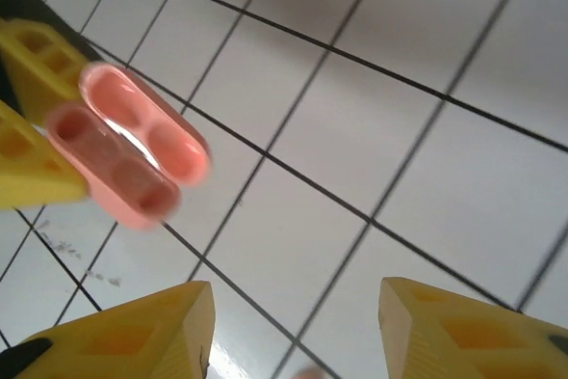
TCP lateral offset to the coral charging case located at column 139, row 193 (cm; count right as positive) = -6.1
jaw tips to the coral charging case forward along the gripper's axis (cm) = 6.0
